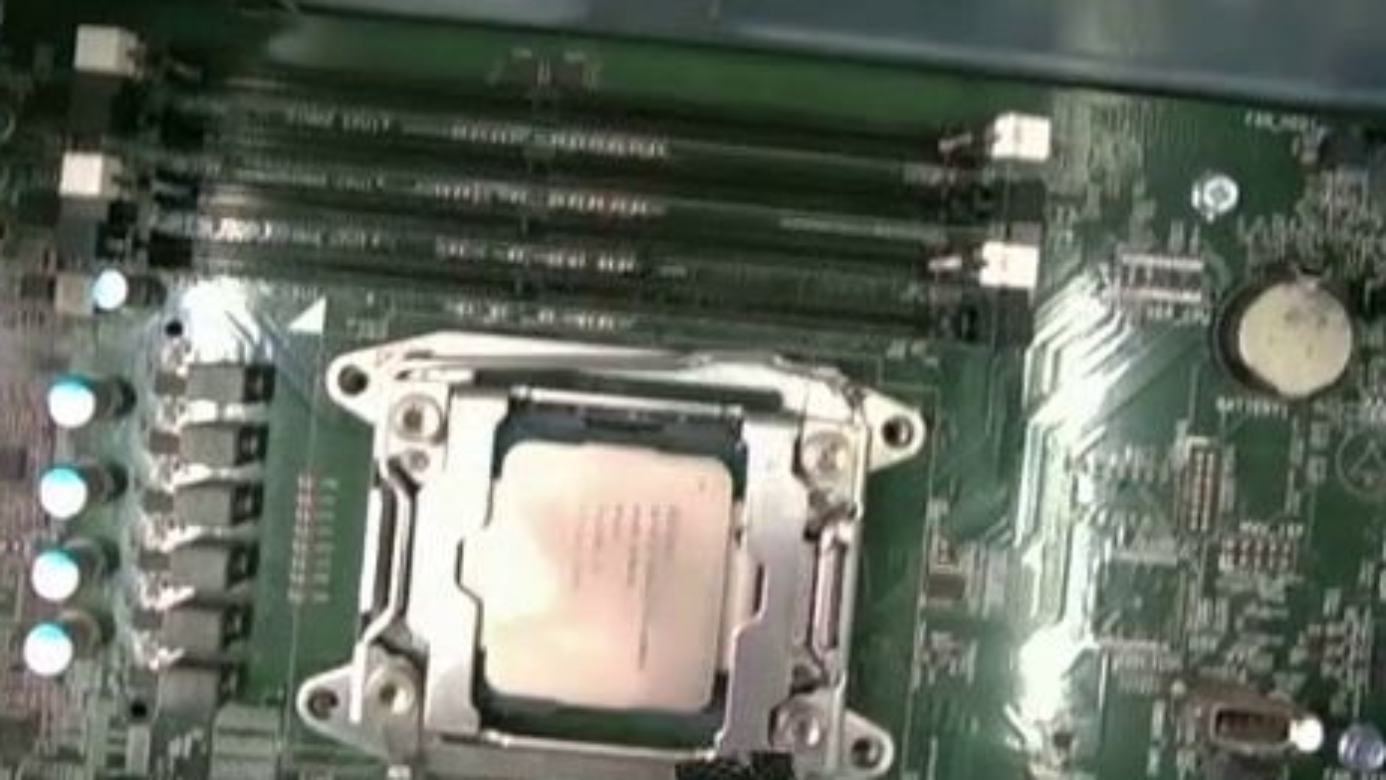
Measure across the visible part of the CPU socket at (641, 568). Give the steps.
True span ≈ 8.2 cm
Opposite edges: (367, 545), (855, 587)
Apparent span = √((855 - 367)² + (587 - 545)²) = 490 px
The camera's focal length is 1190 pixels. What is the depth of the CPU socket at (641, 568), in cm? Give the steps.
Depth = focal length × true span / apparent span = 1190 × 8.2 / 490 = 19.9 cm
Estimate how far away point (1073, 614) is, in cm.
20.7
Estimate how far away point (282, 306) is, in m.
0.20
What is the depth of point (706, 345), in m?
0.20
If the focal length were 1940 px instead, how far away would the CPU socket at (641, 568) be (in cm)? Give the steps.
Depth = focal length × true span / apparent span = 1940 × 8.2 / 490 = 32.5 cm
